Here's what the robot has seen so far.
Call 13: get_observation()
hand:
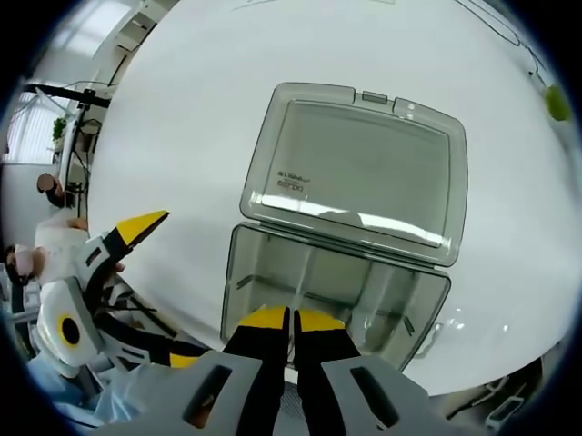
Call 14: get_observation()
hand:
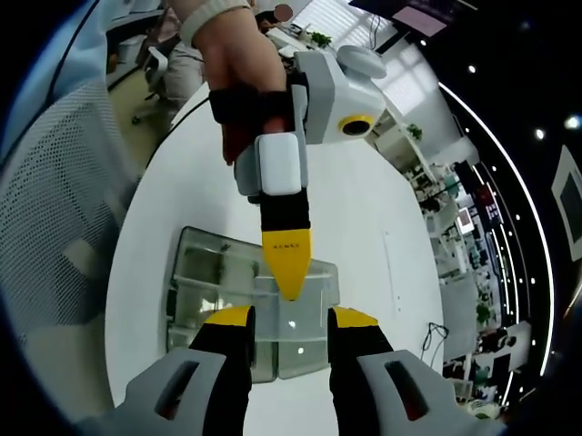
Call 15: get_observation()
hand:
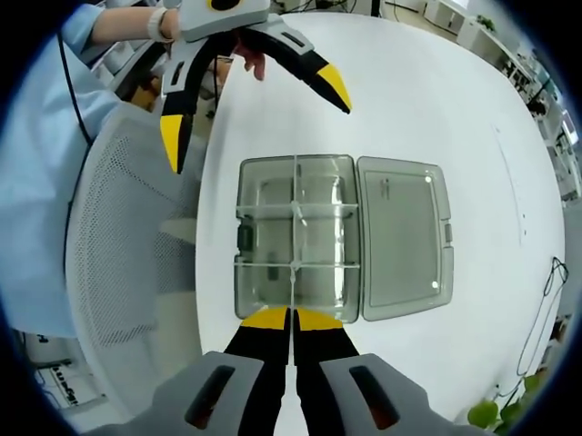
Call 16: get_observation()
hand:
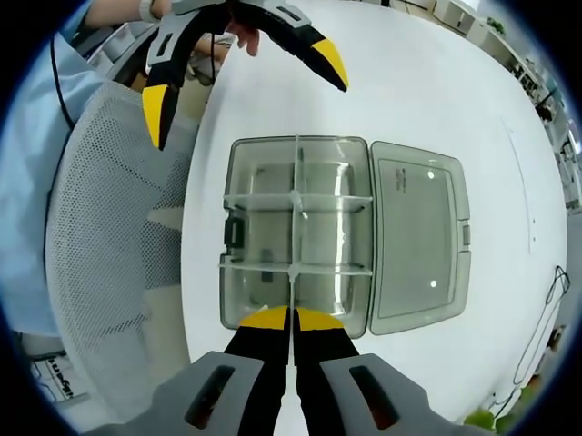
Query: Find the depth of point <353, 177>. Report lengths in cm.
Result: The image puts point <353, 177> at a depth of 17.9 cm.
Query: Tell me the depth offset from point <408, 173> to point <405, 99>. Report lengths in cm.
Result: The offset in depth of point <405, 99> relative to point <408, 173> is 3.7 cm.
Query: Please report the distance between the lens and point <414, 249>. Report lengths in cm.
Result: Measured from the camera, point <414, 249> is 14.3 cm away.
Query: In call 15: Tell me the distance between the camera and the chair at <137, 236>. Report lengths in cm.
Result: The camera sees the chair at <137, 236> at a depth of 19.7 cm.
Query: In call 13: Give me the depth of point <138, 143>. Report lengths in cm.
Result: The image puts point <138, 143> at a depth of 23.3 cm.
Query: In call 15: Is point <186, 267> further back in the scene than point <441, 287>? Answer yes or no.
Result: Yes.
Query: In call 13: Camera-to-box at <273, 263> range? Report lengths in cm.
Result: The box at <273, 263> appears at a camera distance of 17.4 cm.
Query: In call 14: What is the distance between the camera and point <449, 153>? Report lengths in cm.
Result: Point <449, 153> sits 366.9 cm from the camera.
